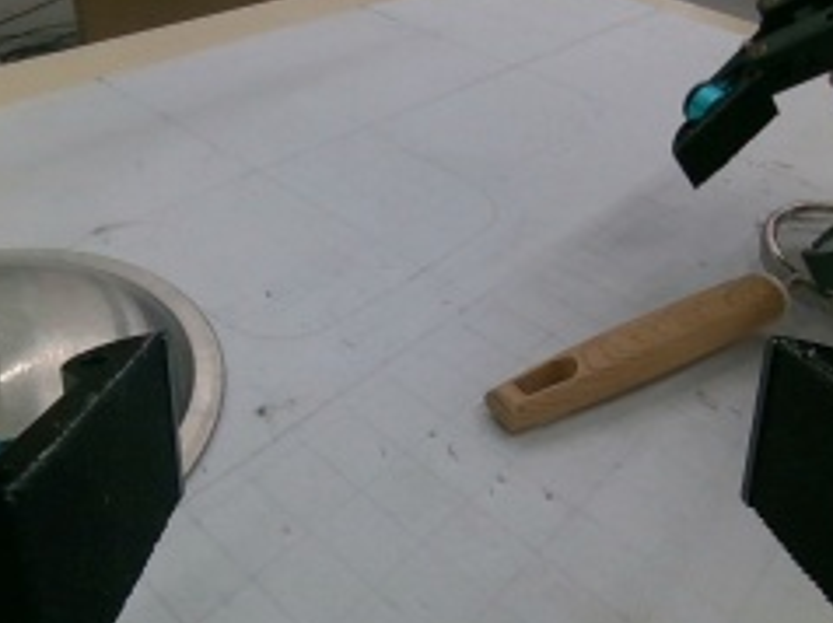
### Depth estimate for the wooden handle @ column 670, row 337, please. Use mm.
The depth is 250 mm.

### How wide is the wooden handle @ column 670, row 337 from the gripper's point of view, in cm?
Roughly 2.1 cm.

